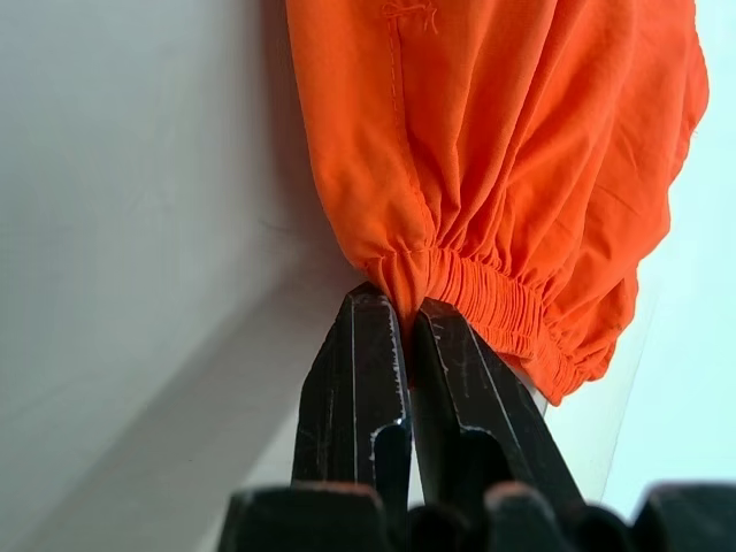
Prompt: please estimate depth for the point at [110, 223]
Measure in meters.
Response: Somewhere near 0.077m.

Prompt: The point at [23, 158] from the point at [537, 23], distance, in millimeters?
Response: Estimated: 103mm.

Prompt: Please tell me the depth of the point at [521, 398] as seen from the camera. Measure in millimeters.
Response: It's about 65mm away.

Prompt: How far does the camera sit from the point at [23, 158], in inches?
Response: I'd estimate 2.6in.

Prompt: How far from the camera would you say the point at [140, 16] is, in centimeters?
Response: I'd estimate 7.3cm.

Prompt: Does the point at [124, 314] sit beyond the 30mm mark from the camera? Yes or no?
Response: yes

